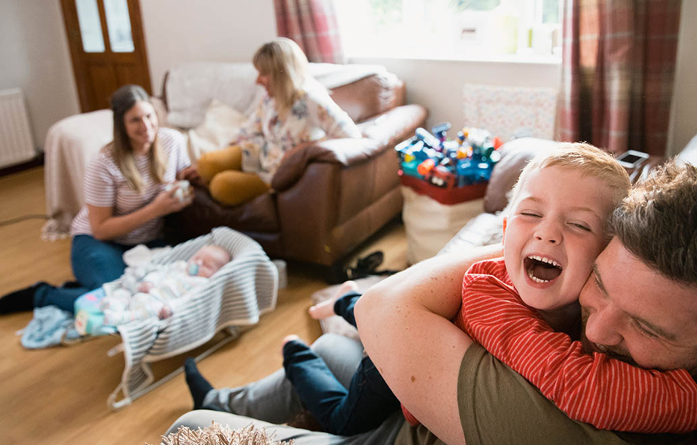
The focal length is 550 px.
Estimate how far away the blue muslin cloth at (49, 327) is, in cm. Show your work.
Opposite edges: (17, 333), (74, 322)
Real span: about 24.6 cm
Span in the image = sqrt((74 - 17)^2 + (333 - 322)^2) = 58 px
Depth = focal length * real span / span in the image = 550 * 24.6 / 58 = 233.3 cm
